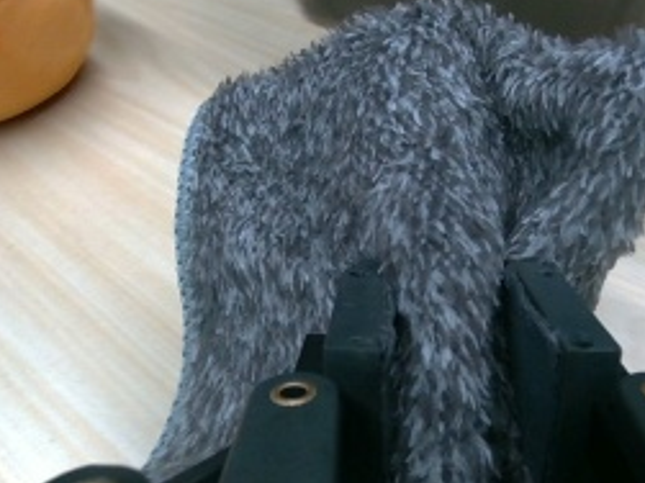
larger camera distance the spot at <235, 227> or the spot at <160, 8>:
spot at <160, 8>
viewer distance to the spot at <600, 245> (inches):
4.0
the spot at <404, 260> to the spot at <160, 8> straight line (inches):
12.7
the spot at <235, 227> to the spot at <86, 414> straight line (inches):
4.1
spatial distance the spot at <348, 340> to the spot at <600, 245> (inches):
2.3
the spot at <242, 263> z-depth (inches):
5.4
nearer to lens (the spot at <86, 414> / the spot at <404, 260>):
spot at <404, 260>
